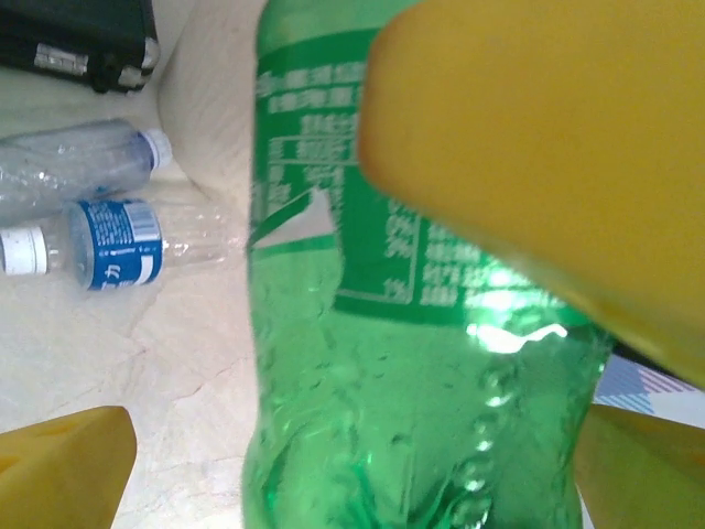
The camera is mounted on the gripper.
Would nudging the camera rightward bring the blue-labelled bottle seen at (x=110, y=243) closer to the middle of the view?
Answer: no
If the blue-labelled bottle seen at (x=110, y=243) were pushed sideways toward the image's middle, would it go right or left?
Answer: right
